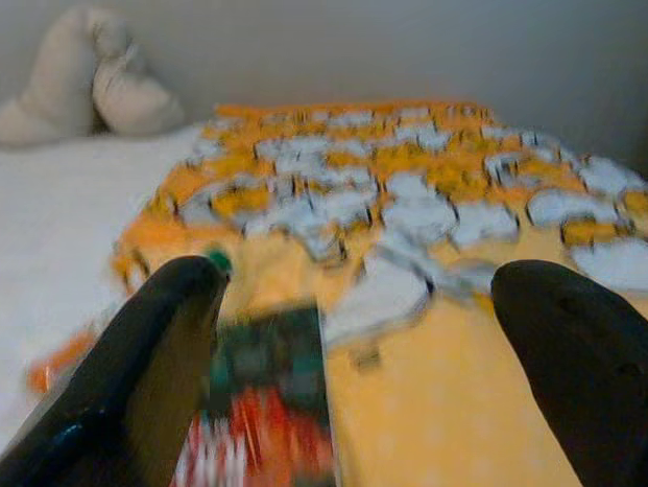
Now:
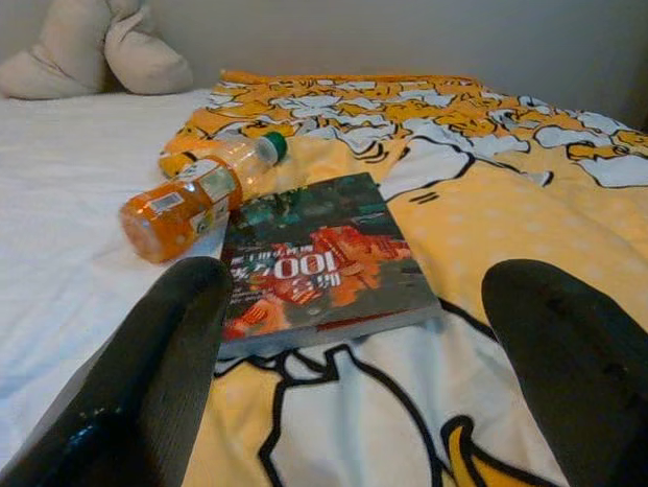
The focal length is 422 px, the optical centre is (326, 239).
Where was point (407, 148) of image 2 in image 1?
[363, 264]
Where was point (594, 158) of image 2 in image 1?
[591, 244]
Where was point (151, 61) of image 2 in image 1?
[138, 103]
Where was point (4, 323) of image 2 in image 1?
out of view
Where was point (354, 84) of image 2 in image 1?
[350, 116]
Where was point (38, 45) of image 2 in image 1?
[26, 93]
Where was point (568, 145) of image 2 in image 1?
[563, 223]
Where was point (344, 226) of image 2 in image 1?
[270, 392]
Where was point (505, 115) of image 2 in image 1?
[502, 166]
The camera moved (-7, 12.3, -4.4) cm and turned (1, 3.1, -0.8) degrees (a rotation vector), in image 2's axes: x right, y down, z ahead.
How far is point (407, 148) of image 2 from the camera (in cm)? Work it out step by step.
In image 1: (363, 264)
Lens distortion: small
Corrected for the turn = (363, 264) rotated by (-1, -3.1, 0.8) degrees = (340, 272)
Parallax in y = 272 - 148 = 124 px
Pixels from centre = 272 - 239 = 33 px
Depth = (focal length * move down - pixels from centre * move ahead) / parallax = (422 * 12.3 - 33 * (-4.4)) / 124 = (5190.6 - (-145.2)) / 124 = 5335.8 / 124 = 43.0 cm
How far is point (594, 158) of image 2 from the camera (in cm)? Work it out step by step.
In image 1: (591, 244)
Lens distortion: small
Corrected for the turn = (591, 244) rotated by (-1, -3.1, 0.8) degrees = (560, 255)
Parallax in y = 255 - 158 = 97 px
Pixels from centre = 255 - 239 = 16 px
Depth = (focal length * move down - pixels from centre * move ahead) / parallax = (422 * 12.3 - 16 * (-4.4)) / 97 = (5190.6 - (-70.4)) / 97 = 5261 / 97 = 54.2 cm
